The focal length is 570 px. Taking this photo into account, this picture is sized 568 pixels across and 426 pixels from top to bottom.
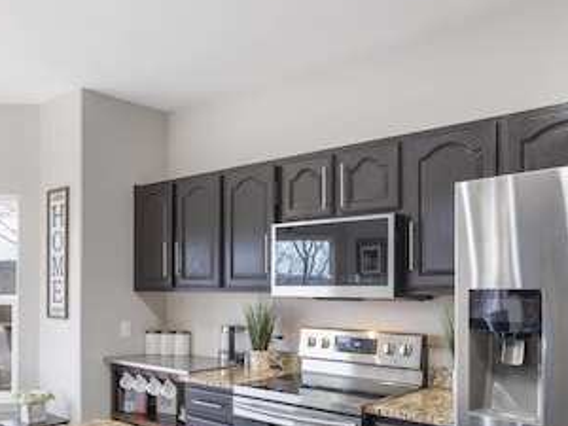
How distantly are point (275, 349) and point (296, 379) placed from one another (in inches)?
17.3

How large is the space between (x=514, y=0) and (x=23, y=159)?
3.36m

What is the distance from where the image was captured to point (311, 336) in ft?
10.6

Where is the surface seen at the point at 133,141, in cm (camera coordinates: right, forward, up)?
(-109, 418, 50)

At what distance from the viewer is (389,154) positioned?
2.81 m

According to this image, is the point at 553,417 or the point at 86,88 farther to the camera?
the point at 86,88

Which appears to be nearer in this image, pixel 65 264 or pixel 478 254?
pixel 478 254

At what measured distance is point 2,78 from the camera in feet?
12.3

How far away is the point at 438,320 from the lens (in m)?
2.85

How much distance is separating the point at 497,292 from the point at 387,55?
1.74 m

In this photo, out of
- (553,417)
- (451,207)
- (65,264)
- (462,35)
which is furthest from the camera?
(65,264)

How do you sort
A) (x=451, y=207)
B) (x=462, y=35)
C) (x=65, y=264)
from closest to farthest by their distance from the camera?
(x=451, y=207) → (x=462, y=35) → (x=65, y=264)

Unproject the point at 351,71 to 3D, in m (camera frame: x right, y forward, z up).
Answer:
(0.39, 3.44, 0.81)

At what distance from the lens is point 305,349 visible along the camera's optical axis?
10.7ft

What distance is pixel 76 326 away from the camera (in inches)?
146

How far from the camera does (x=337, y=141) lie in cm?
346

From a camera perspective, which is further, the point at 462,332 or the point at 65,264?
the point at 65,264

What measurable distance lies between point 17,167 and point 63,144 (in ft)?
1.55

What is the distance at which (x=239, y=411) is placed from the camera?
9.14 feet

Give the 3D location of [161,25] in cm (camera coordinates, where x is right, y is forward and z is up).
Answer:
(-62, 304, 94)

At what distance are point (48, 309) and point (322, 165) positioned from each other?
7.49ft

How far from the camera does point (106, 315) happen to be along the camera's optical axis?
151 inches

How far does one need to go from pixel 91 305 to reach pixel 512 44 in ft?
9.58
